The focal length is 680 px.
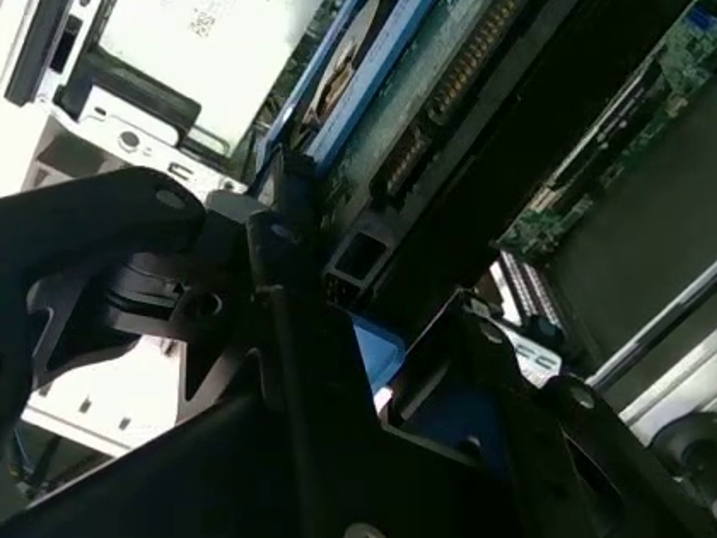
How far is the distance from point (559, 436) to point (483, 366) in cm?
1.9

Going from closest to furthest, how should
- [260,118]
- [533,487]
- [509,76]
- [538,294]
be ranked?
[533,487]
[509,76]
[260,118]
[538,294]

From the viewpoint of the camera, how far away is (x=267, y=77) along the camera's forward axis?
0.30 meters

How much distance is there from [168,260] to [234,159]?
0.714 feet

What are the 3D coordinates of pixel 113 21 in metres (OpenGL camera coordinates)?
(-0.106, 0.107, -0.283)

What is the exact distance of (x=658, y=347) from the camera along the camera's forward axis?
370 mm

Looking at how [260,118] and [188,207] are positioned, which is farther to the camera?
[260,118]

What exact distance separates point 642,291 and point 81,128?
1.015ft

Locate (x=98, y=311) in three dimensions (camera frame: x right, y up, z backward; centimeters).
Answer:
(-4.2, -0.7, -10.6)

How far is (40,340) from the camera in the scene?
0.310 ft

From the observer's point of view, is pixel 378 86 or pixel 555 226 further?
pixel 555 226

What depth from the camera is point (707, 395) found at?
0.63m

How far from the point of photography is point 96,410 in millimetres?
619

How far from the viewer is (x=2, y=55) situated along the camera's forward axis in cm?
44.0

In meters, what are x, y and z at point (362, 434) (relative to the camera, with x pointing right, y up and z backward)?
(0.000, -0.020, -0.083)

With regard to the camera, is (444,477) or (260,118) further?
(260,118)

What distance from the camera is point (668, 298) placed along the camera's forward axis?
1.200ft

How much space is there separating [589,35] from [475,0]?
2.1 centimetres

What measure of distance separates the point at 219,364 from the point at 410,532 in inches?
1.78

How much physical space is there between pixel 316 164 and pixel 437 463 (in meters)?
0.09

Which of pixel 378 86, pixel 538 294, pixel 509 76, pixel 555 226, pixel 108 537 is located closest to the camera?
pixel 108 537

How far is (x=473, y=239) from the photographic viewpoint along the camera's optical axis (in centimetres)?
12.4

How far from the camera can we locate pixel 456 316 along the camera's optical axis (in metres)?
0.13
